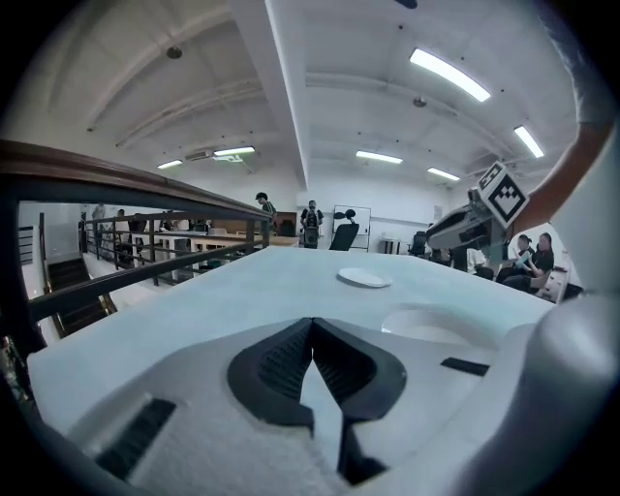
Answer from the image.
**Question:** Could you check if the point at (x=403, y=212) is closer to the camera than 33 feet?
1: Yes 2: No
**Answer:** 1: Yes

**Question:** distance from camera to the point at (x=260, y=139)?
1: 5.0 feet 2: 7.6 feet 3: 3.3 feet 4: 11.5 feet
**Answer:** 4: 11.5 feet

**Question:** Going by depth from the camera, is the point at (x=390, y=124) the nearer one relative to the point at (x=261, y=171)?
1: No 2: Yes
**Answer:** 2: Yes

